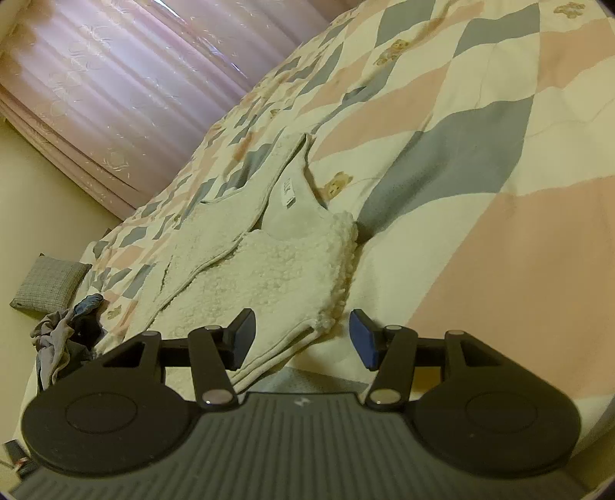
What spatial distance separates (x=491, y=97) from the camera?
0.201 metres

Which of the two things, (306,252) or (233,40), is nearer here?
(306,252)

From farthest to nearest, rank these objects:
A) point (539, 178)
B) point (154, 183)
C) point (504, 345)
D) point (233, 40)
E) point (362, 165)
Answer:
point (154, 183) > point (233, 40) > point (362, 165) > point (539, 178) > point (504, 345)

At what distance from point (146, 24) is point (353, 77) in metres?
1.829

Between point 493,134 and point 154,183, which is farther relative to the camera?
point 154,183

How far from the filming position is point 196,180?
2.838ft

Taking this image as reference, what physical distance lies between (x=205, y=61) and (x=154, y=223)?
126.6cm

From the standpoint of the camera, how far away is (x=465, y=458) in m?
0.034

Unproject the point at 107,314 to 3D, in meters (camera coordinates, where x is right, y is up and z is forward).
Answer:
(-0.597, -0.205, 0.706)

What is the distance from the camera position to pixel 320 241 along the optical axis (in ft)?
0.716

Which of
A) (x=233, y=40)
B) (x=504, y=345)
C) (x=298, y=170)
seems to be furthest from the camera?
(x=233, y=40)

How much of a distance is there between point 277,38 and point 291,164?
69.64 inches

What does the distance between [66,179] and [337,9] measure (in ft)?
8.273

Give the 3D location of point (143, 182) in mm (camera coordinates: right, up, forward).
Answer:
(-1273, 511, 1977)

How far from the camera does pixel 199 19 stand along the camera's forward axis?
1.345 metres

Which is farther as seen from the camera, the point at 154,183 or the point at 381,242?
the point at 154,183

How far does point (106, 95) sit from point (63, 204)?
90.2 cm

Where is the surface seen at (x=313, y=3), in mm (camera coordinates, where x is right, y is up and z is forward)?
(62, 1639, 1405)

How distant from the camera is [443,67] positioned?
280mm

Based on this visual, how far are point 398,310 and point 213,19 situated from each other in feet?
6.777

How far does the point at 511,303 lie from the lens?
0.111 metres

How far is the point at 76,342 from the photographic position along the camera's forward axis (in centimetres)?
58.6

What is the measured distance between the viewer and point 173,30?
1.355 metres
